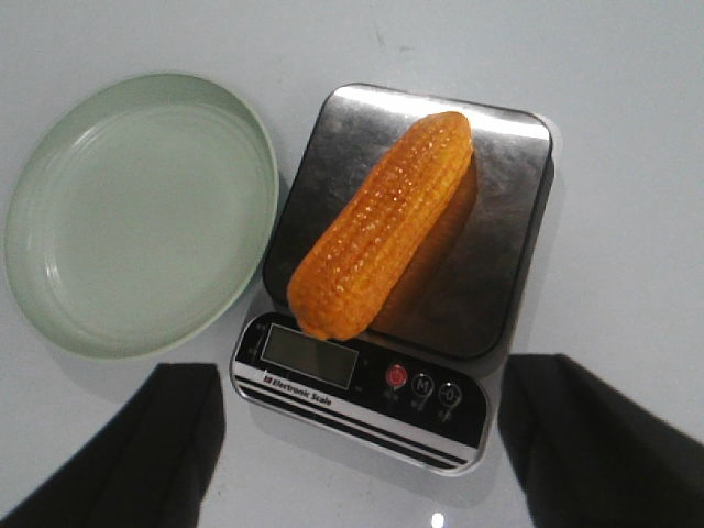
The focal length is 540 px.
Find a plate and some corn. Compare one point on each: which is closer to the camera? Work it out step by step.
Plate: pixel (140, 217), depth ≈ 37.4 cm
Corn: pixel (343, 281), depth ≈ 25.6 cm
Comparison: 25.6 < 37.4
Answer: corn
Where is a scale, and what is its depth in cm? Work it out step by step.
Location: (409, 387)
Opposite edges: (348, 436), (450, 100)
Size in pixels = √((450 - 348)² + (436 - 100)²) = 351 px
True size ≈ 19.5 cm
Depth = focal length · true size / size in pixels = 540 · 19.5 / 351 = 30.0 cm
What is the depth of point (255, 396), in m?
0.305
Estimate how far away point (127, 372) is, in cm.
35.3
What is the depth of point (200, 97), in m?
0.378
